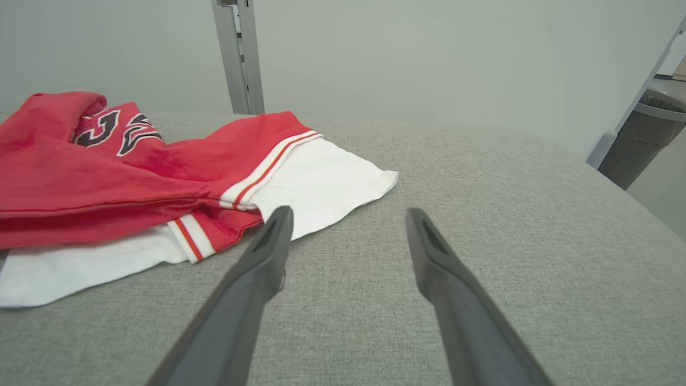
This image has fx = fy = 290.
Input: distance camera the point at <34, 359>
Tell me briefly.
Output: The distance between the lens and the point at <34, 359> is 13.6 centimetres.
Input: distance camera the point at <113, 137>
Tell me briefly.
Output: The distance between the lens and the point at <113, 137> is 22.9 centimetres.
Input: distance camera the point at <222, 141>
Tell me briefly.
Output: The distance between the lens and the point at <222, 141> is 25.6 centimetres.
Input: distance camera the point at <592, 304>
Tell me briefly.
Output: The distance between the lens and the point at <592, 304> is 18.8 centimetres.
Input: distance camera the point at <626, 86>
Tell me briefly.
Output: The distance between the lens and the point at <626, 86> is 69.3 centimetres.
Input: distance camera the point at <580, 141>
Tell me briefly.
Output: The distance between the lens and the point at <580, 141> is 78.9 centimetres.
